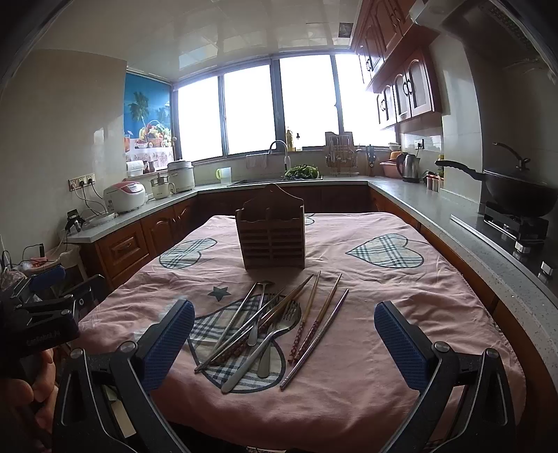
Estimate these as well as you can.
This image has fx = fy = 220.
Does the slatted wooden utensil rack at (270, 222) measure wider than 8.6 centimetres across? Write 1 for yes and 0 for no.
1
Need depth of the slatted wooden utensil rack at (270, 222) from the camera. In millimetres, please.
454
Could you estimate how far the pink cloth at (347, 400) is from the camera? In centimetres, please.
18.0
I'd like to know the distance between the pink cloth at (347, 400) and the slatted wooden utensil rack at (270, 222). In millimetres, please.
361
